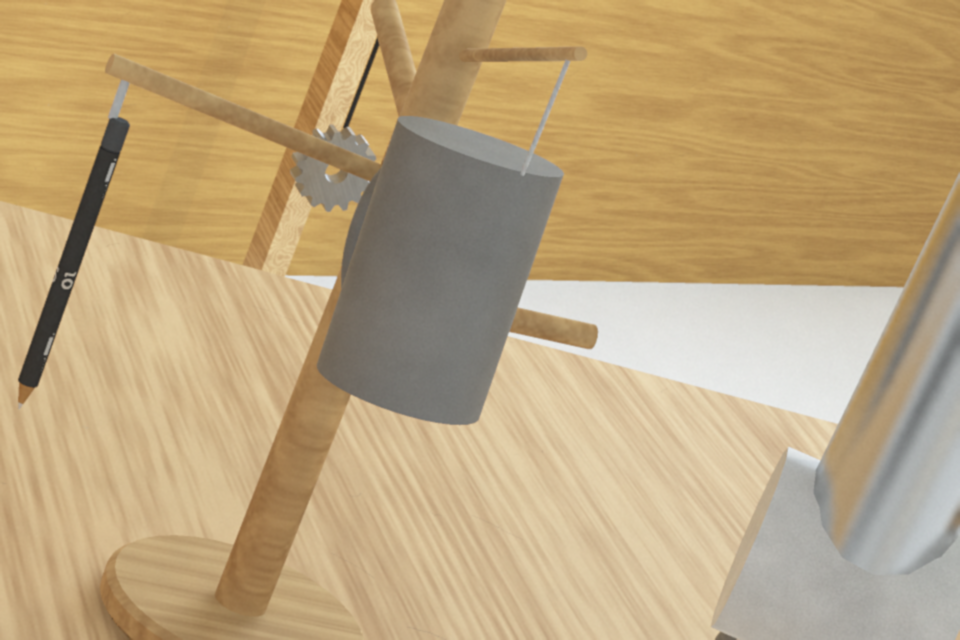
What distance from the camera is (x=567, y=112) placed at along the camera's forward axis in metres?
4.987

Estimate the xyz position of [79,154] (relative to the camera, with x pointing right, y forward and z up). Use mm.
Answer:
(-638, 4097, 264)

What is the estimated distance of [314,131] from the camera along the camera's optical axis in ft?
3.623

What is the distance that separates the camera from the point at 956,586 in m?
0.939

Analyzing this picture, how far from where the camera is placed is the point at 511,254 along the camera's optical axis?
940mm

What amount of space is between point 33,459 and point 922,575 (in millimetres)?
438

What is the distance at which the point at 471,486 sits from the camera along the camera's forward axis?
1355mm

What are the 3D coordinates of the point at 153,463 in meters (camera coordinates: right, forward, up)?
(-0.156, 1.226, -0.068)

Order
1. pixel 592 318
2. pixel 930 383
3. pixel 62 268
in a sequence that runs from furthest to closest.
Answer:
pixel 592 318 > pixel 62 268 > pixel 930 383

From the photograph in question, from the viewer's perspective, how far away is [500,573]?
126.1 cm

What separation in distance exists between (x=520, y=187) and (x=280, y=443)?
7.44 inches

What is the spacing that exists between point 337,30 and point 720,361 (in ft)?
4.698

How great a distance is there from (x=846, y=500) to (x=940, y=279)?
0.310 feet

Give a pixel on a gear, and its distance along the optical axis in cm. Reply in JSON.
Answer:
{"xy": [335, 184], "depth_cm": 110.8}

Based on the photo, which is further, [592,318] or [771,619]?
[592,318]

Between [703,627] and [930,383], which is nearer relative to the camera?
[930,383]

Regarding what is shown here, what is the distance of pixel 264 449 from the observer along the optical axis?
1294 mm

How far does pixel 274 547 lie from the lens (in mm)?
1070
